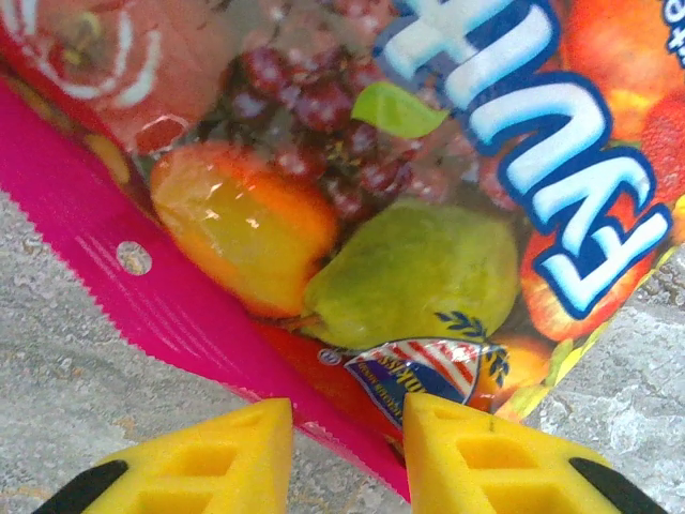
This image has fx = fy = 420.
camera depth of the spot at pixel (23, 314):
11 centimetres
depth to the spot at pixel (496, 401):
9 centimetres
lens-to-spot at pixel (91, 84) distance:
7 centimetres
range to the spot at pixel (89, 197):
8 centimetres
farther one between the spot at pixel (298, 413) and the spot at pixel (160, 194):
the spot at pixel (298, 413)
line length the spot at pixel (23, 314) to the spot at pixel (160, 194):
7 centimetres
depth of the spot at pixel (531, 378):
9 centimetres
